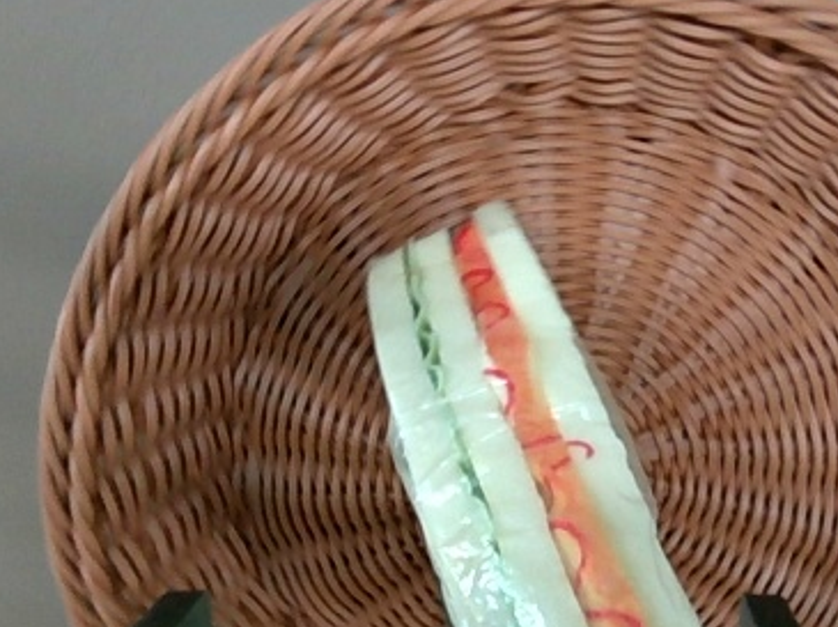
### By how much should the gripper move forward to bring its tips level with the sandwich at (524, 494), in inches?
1.6

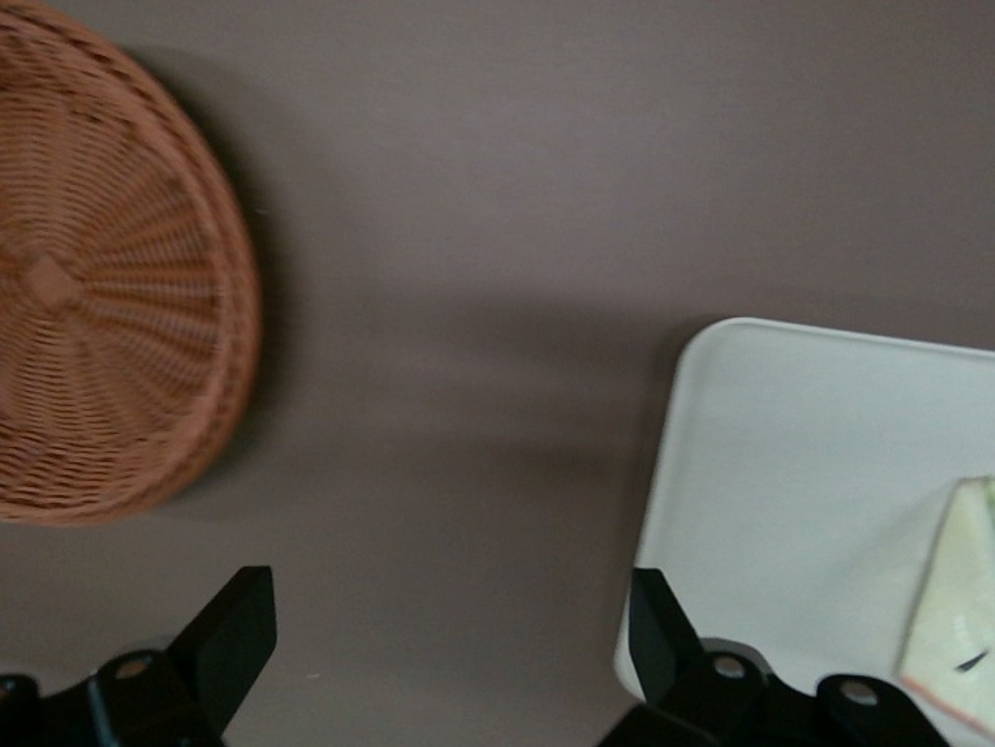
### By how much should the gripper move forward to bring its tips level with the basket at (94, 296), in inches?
8.7

